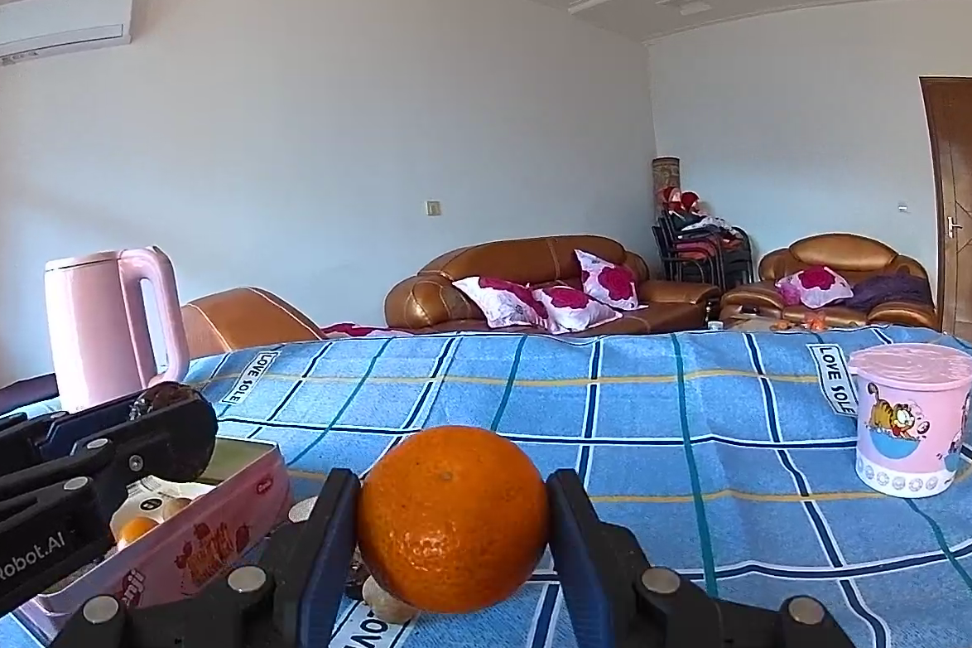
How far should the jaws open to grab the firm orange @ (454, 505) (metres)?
0.042
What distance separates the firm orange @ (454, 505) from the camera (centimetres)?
10.1
